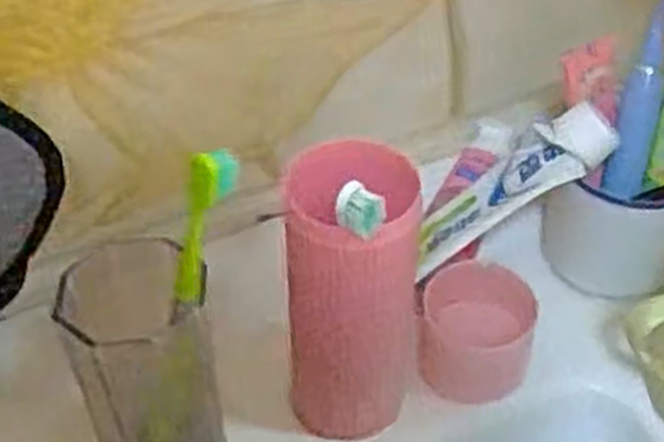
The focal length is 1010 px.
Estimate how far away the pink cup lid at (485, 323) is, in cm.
56.1
